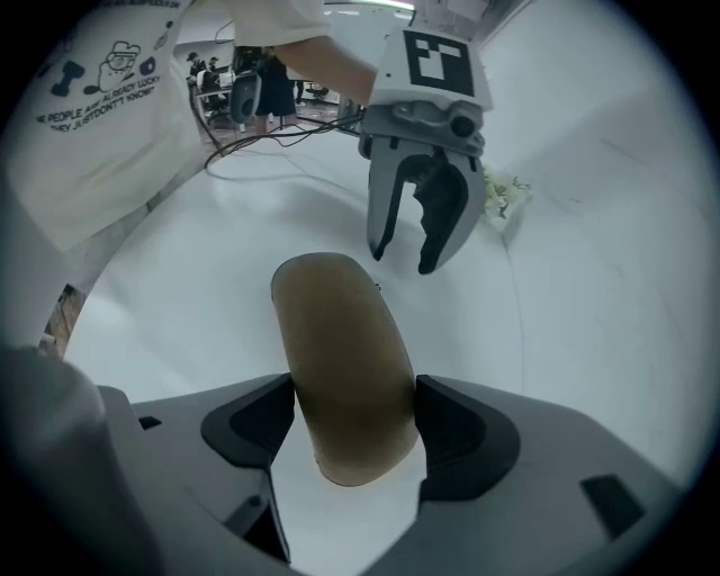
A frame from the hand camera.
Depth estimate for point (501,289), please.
Relative to the camera, point (501,289) sits at a depth of 23.2 cm.

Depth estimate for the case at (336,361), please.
Relative to the camera, the case at (336,361) sits at a depth of 9.6 cm.

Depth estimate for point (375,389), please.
Relative to the camera, point (375,389) sits at a depth of 9.3 cm.

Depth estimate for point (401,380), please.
Relative to the camera, point (401,380) sits at a depth of 9.9 cm.

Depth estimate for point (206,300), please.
Relative to the camera, point (206,300) sits at a depth of 13.6 cm.

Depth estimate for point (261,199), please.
Relative to the camera, point (261,199) sits at a depth of 20.5 cm.

